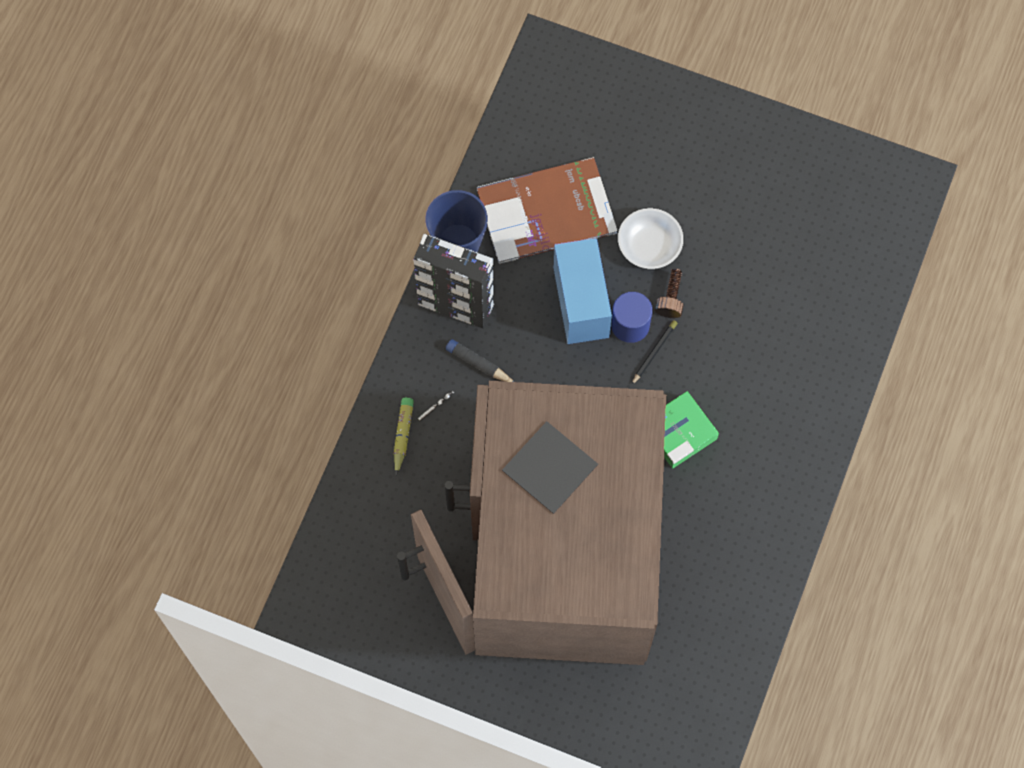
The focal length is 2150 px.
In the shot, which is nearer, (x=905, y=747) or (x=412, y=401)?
(x=412, y=401)

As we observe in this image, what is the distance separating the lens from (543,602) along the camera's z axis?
104.74 inches

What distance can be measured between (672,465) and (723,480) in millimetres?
73

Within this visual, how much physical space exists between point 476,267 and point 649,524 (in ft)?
1.41

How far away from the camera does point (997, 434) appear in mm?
3791

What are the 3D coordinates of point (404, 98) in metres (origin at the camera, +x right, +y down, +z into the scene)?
(-0.201, -0.533, 4.005)

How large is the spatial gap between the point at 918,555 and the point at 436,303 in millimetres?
1162

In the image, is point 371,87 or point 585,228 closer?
point 585,228

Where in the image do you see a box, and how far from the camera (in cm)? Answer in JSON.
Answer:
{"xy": [454, 280], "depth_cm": 288.2}

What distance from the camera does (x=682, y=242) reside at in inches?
119.27

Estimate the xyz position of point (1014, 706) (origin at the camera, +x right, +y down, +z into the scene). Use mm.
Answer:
(850, 546, 3632)

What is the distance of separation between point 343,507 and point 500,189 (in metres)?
0.52

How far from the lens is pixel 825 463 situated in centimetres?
295.1

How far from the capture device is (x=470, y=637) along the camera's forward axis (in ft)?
9.11

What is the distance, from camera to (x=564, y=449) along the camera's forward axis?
2721mm

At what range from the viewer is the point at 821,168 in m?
3.10

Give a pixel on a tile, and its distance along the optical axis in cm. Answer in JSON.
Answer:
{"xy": [550, 467], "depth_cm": 271.4}

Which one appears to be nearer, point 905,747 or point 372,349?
point 905,747

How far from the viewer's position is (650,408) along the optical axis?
2.74m
